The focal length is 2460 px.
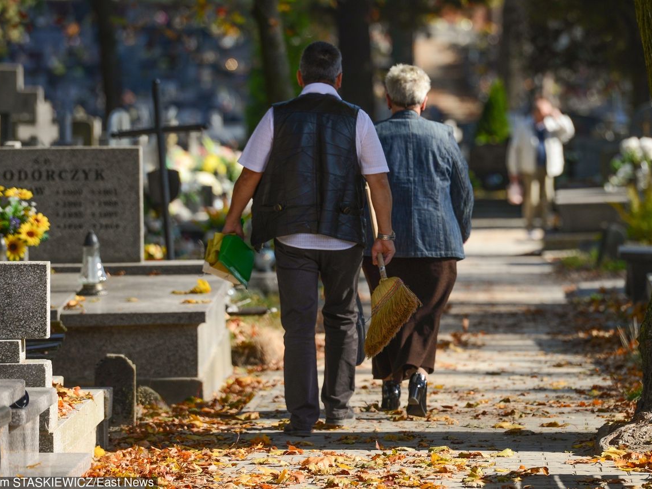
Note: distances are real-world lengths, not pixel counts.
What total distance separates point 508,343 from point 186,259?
4053 mm

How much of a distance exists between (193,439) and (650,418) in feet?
7.98

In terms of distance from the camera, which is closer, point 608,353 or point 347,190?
point 347,190

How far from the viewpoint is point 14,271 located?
32.2 ft

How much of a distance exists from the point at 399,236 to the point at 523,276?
15.9 metres

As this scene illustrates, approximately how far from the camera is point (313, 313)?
41.5ft

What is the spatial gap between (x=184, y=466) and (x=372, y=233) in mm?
2945

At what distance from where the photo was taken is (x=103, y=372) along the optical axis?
1289cm

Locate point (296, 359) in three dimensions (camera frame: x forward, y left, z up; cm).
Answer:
(1258, 15, -59)

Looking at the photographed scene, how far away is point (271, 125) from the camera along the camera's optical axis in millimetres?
12641

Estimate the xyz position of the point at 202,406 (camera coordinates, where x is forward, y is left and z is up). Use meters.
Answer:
(14.50, 0.73, -0.96)

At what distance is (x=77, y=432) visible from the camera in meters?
10.7

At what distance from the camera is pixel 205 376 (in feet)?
49.2

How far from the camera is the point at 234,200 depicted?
41.5 ft

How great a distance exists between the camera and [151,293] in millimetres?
15831

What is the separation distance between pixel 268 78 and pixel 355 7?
15.0m

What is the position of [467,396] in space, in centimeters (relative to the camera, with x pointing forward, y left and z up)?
(1501, -87, -93)

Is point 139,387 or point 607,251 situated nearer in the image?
point 139,387

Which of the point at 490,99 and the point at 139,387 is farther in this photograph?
the point at 490,99

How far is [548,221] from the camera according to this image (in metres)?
39.5

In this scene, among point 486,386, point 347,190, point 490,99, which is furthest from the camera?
point 490,99

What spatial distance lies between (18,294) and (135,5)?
37.5 metres

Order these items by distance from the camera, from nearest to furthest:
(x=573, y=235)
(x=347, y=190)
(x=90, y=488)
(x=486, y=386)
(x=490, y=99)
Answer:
(x=90, y=488) → (x=347, y=190) → (x=486, y=386) → (x=573, y=235) → (x=490, y=99)
